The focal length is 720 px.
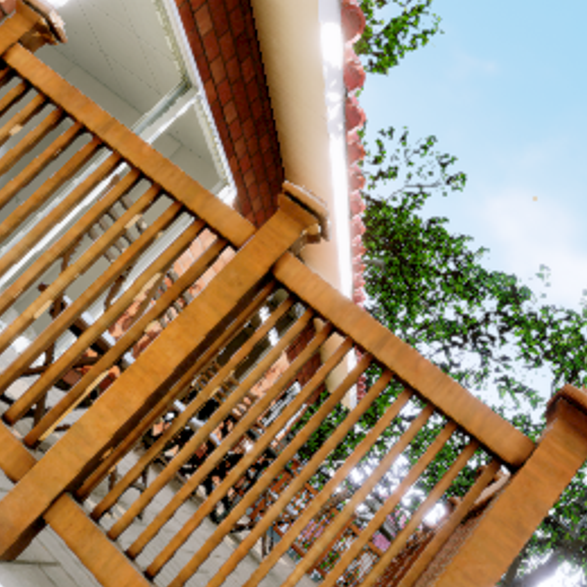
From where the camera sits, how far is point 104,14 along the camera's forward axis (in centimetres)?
713

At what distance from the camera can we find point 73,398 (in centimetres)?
173

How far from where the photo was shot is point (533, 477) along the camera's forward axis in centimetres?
154

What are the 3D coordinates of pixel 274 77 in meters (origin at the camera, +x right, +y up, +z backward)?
(-0.15, 1.64, -5.31)

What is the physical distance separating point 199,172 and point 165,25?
4.40 m

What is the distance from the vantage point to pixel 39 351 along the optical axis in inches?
70.1

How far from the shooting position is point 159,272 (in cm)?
183

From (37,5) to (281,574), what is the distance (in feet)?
20.4

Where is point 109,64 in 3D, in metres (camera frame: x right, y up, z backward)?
(-2.22, 2.77, -8.38)

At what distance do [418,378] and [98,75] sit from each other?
8.54 m

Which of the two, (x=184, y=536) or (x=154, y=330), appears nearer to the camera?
(x=184, y=536)

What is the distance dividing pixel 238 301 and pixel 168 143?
7.45 m

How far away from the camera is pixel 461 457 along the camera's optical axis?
1606 mm

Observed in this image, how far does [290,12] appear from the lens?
14.5ft

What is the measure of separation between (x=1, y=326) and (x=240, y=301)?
350 cm

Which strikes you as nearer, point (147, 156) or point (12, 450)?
point (12, 450)

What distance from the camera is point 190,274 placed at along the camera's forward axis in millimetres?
1812

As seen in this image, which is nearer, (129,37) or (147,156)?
(147,156)

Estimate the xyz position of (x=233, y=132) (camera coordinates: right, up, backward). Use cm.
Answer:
(-48, 129, -557)

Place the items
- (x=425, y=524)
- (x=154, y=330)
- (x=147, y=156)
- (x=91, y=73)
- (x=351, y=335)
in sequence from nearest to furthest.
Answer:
1. (x=351, y=335)
2. (x=147, y=156)
3. (x=425, y=524)
4. (x=154, y=330)
5. (x=91, y=73)

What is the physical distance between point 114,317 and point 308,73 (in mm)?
3520

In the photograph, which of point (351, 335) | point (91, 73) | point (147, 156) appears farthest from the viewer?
point (91, 73)

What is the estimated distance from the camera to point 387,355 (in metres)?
1.68
